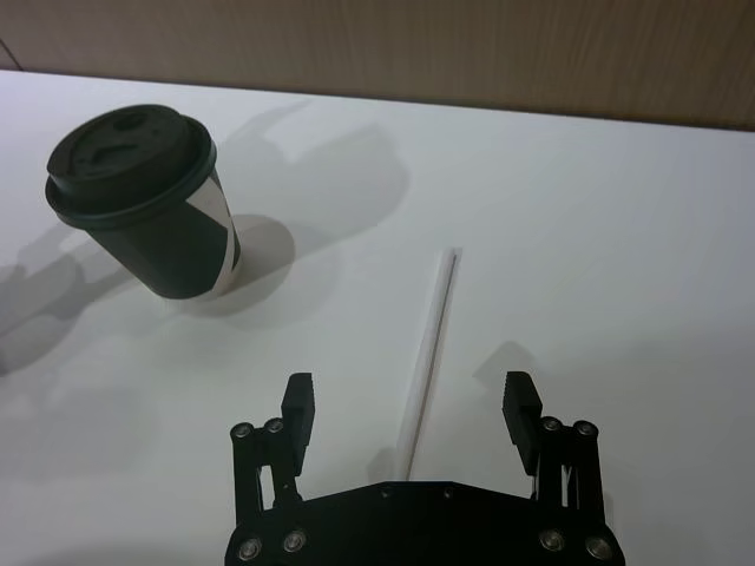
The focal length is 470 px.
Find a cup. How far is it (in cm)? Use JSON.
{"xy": [135, 182], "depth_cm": 22.3}
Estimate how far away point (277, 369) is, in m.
0.27
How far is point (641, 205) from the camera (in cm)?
31.8
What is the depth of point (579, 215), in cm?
31.7
